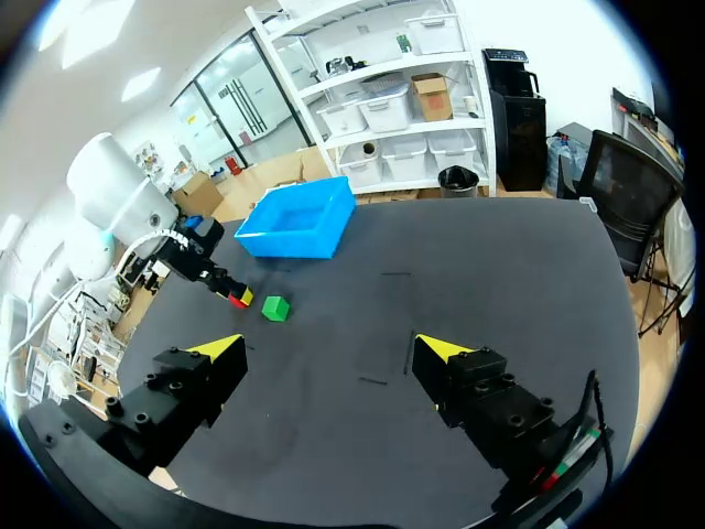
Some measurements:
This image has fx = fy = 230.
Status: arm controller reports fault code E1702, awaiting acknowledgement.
- Is the green cube at (275,308) less than 60 cm from the camera?
= Yes.
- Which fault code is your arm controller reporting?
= The arm controller is reporting fault code E1702.
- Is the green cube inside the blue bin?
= No, it's on the table.
- Which is further into the scene, the surface at (357,192) or the surface at (389,248)?
= surface at (357,192)
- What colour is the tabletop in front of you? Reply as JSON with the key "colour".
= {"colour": "dark grey"}
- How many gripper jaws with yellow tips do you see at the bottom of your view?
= There are two yellow-tipped jaws.
- Which is nearest the camera out of the surface at (325,219) and the surface at (414,419)?
= surface at (414,419)
- What's the range from the camera to the surface at (333,405) in centimetres? Digits only.
= 24.2
